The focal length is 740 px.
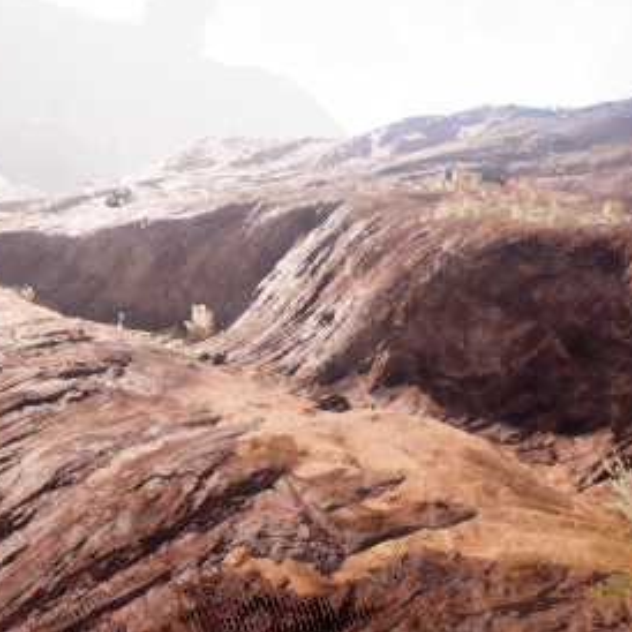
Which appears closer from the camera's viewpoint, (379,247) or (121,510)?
(121,510)

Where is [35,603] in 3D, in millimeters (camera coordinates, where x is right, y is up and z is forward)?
(-1062, -1065, 2913)

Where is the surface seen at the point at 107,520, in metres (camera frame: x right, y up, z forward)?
(-0.88, -0.84, 3.20)

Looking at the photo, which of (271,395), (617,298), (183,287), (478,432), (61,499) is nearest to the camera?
(61,499)

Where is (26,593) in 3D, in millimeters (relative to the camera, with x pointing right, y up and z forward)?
(-1122, -1055, 2977)

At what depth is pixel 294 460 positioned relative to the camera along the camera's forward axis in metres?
3.46

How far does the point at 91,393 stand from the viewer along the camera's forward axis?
4.81 meters

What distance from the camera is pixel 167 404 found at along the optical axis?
458cm

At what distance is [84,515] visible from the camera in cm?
326

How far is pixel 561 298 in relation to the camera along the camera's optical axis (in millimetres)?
8214

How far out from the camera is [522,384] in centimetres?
754

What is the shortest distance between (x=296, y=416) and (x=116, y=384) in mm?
1517

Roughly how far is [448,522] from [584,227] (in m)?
7.01

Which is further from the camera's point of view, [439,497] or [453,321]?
[453,321]

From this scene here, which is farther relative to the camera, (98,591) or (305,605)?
(98,591)

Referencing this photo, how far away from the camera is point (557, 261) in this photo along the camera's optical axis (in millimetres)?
8588

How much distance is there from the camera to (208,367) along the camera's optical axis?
6164mm

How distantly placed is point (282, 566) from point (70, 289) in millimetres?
13551

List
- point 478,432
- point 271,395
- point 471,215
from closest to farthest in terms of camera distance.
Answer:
point 271,395
point 478,432
point 471,215

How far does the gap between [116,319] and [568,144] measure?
19243 mm

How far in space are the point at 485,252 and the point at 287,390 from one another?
290 centimetres

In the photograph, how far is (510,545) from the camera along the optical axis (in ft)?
9.47

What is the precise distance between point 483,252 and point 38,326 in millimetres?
5114
